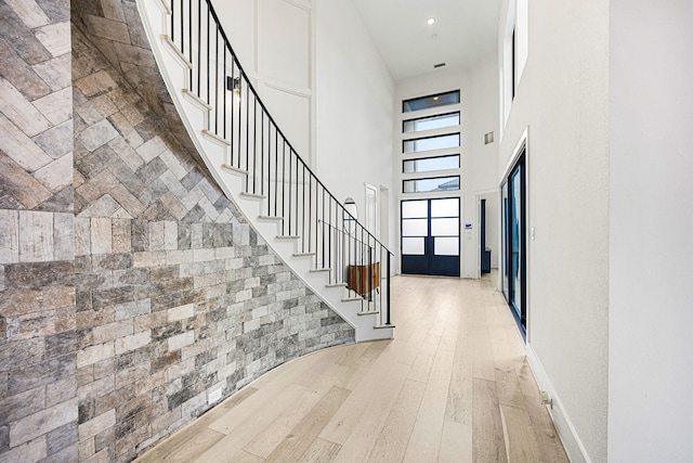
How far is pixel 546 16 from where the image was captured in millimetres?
2357

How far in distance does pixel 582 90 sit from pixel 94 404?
3054 millimetres

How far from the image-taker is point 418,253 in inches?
356

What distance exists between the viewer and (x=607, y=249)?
1.32 m

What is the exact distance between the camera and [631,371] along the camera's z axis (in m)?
1.29

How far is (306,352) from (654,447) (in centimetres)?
266

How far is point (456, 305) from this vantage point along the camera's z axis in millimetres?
5473

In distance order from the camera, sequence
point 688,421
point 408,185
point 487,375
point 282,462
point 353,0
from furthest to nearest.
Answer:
1. point 408,185
2. point 353,0
3. point 487,375
4. point 282,462
5. point 688,421

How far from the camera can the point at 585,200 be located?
1.60 m

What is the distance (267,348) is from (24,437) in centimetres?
186

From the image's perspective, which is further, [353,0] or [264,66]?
[353,0]

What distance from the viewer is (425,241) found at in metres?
8.99

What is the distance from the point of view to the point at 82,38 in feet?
5.45

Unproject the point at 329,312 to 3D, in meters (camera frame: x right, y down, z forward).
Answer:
(-0.19, 0.90, 3.47)

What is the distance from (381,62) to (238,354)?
26.4 feet

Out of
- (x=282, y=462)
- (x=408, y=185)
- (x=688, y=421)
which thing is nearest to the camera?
(x=688, y=421)

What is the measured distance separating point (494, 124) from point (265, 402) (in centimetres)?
807

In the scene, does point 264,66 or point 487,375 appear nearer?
point 487,375

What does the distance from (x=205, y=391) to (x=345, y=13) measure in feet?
21.9

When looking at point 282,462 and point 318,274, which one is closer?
point 282,462

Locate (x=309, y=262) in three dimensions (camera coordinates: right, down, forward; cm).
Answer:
(-38, 32, 322)

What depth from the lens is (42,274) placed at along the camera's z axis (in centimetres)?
122

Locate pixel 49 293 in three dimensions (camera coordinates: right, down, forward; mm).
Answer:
(-1180, 245, 1242)
